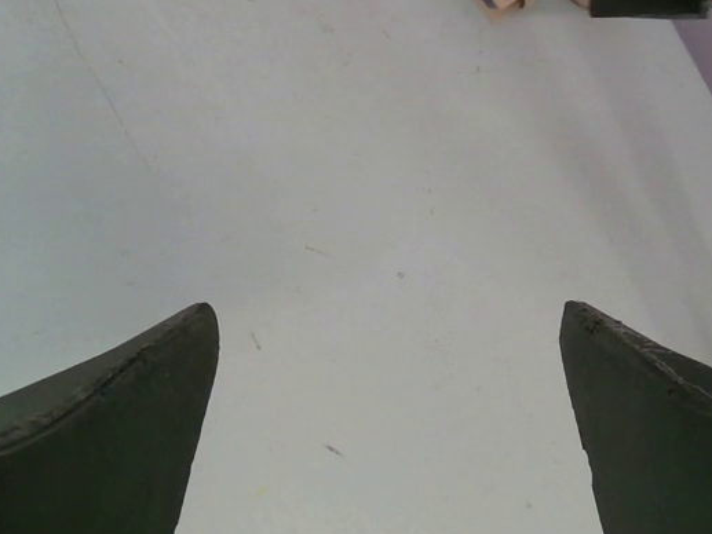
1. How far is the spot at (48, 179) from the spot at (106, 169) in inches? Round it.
1 inch
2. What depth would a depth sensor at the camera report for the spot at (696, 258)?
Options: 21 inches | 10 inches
21 inches
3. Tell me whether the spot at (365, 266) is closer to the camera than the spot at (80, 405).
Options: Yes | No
No
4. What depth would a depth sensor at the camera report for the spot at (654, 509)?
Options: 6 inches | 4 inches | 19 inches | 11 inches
4 inches
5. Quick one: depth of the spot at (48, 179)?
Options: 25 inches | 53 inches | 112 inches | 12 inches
12 inches
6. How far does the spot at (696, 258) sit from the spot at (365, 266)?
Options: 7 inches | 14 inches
14 inches
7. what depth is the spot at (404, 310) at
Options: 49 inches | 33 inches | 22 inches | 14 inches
14 inches
